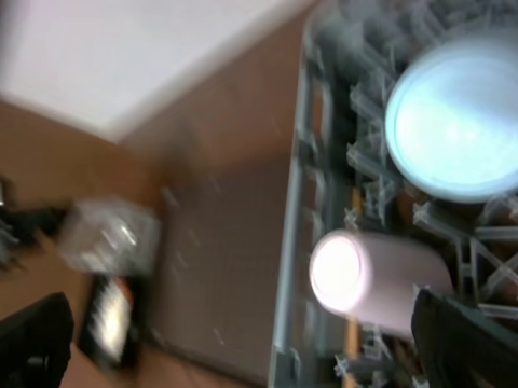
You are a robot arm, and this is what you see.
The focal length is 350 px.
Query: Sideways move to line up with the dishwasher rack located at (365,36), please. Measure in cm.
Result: right 13.0 centimeters
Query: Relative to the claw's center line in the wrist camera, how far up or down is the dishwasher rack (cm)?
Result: up 6.9 centimeters
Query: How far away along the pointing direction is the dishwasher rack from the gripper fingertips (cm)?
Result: 31.5 centimeters
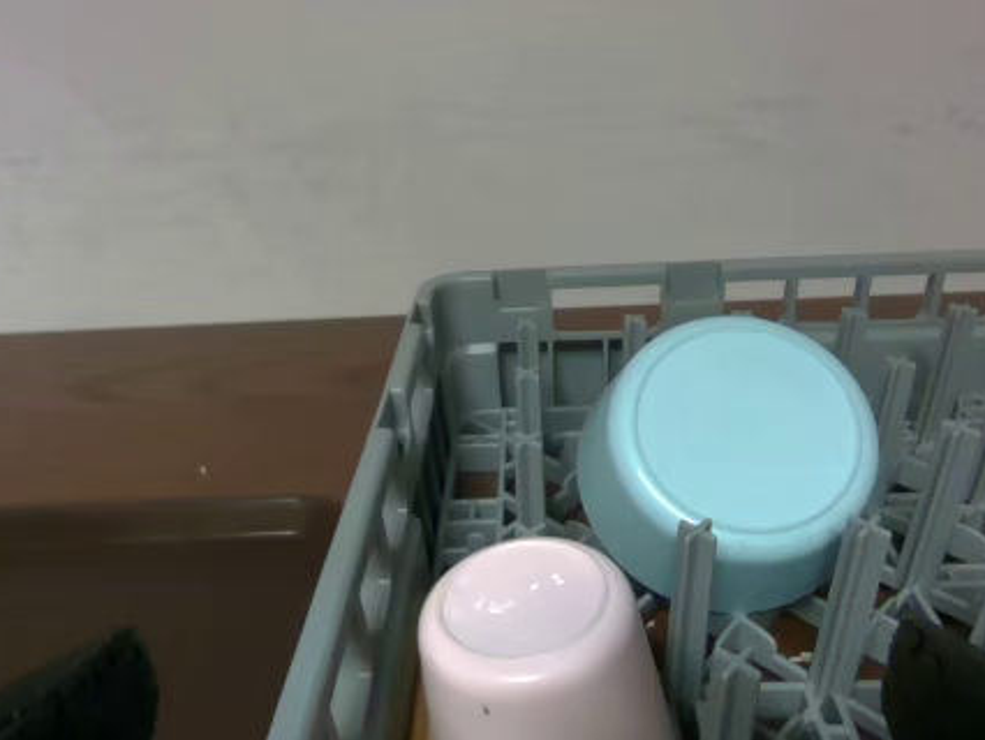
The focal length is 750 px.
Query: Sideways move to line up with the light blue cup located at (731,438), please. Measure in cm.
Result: right 8.1 centimeters
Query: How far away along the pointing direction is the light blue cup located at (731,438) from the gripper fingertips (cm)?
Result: 16.7 centimeters
